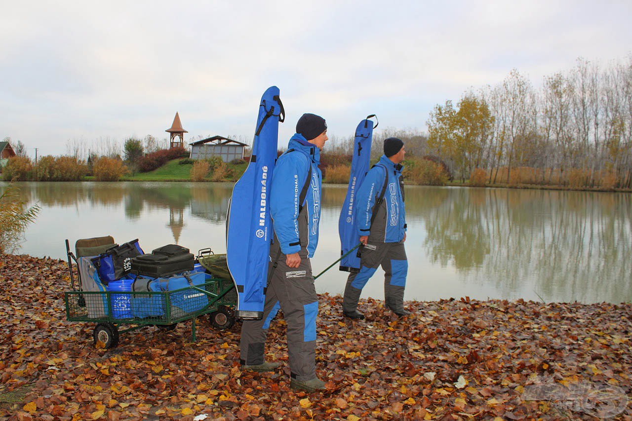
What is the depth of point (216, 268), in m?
4.973
